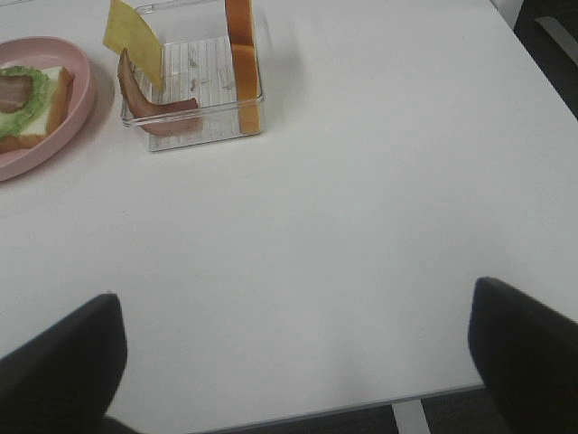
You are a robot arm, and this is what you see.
Can you tell how far the spot at pixel [1, 372] is from the camera (inches)? A rough figure will do. Spell it out.
Three inches
How far is the spot at pixel [294, 253] from where the picture was taken (inches)? A rough figure will do. Spell it out.
Fifteen inches
Which object, the spot at pixel [243, 200] or the spot at pixel [25, 90], has more distance to the camera?
The spot at pixel [25, 90]
between the spot at pixel [320, 283] and the spot at pixel [377, 127] which is further from camera
The spot at pixel [377, 127]
Camera distance of the spot at pixel [55, 250] (inches)? A rough figure will do. Spell it out.
Sixteen inches
